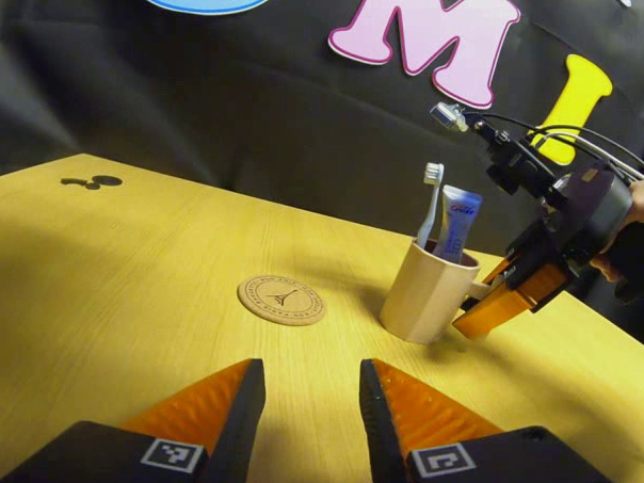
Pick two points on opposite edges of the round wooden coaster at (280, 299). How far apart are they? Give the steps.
Real span: about 9.2 cm
Edge pixels: (238, 287), (324, 312)
Span in pixels = sqrt((324 - 238)^2 + (312 - 287)^2) = 90 px
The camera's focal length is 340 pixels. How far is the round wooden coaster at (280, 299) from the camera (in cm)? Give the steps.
Depth = focal length * real span / span in pixels = 340 * 9.2 / 90 = 34.8 cm
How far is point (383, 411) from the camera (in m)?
0.100
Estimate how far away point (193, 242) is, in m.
0.400
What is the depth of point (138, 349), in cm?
20.3
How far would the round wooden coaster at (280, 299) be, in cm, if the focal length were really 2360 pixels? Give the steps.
Depth = focal length * real span / span in pixels = 2360 * 9.2 / 90 = 241.2 cm
